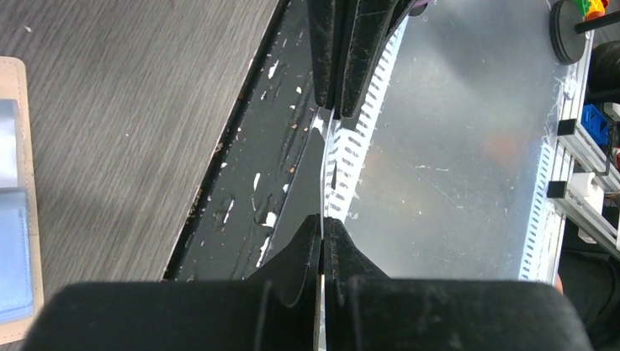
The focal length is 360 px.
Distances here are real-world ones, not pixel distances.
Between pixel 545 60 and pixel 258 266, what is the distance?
1.923 ft

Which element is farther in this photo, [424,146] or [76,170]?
[424,146]

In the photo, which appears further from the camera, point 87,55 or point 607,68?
point 607,68

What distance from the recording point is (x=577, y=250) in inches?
29.18

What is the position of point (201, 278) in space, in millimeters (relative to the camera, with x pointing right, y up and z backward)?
(-79, -75, -269)

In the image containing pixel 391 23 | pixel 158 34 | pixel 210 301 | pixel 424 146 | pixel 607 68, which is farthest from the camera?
pixel 607 68

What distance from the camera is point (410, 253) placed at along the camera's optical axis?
389 millimetres

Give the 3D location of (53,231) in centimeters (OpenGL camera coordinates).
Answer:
(-15.3, -3.3, -22.3)

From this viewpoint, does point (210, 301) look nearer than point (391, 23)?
Yes

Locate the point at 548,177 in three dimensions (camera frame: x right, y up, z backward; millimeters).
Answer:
(394, -3, -579)

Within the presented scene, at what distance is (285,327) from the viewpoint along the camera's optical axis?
4.7cm

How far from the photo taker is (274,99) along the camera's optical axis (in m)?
0.307

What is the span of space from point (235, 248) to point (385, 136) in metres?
0.190

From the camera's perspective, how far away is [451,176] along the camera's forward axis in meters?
0.433

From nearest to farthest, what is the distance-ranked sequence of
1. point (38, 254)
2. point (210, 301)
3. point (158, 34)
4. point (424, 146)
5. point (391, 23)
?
1. point (210, 301)
2. point (391, 23)
3. point (38, 254)
4. point (158, 34)
5. point (424, 146)

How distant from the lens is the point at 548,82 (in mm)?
590

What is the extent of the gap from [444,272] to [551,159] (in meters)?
0.327

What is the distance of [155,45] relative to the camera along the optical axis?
0.843 feet

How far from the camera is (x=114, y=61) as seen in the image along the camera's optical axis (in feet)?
0.798

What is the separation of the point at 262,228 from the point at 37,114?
0.542 feet

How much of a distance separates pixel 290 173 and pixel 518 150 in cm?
39.3

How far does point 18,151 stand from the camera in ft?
0.684

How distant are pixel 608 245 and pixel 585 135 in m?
0.237
